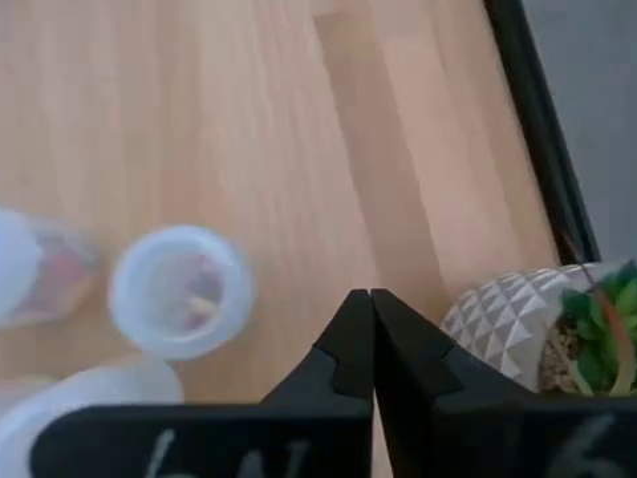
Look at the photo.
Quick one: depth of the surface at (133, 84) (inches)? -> Approximately 6.4 inches.
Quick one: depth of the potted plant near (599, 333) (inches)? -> Approximately 7.4 inches.
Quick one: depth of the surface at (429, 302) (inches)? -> Approximately 12.4 inches.
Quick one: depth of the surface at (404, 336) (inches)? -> Approximately 3.1 inches.
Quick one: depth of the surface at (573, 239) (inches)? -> Approximately 12.5 inches.
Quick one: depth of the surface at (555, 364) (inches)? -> Approximately 7.6 inches.
